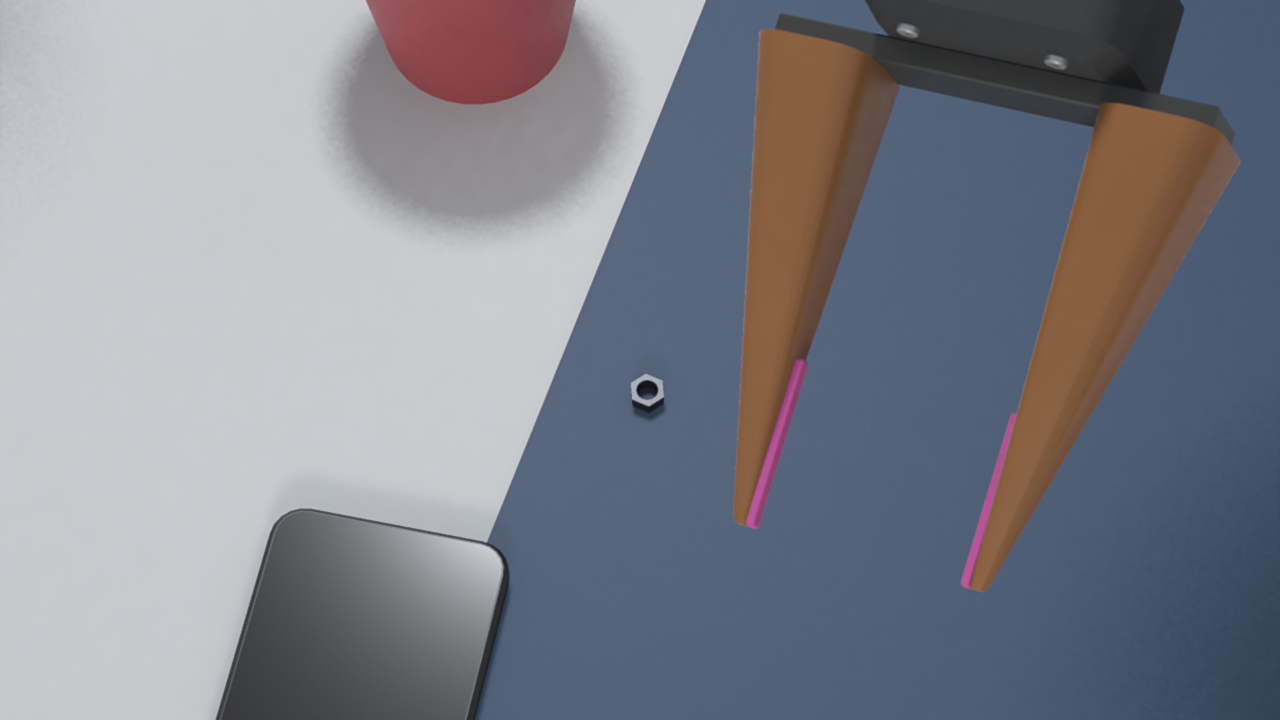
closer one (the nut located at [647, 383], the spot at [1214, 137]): The spot at [1214, 137].
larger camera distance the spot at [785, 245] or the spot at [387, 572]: The spot at [387, 572].
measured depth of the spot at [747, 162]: 1060 millimetres.
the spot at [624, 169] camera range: 1061 millimetres.
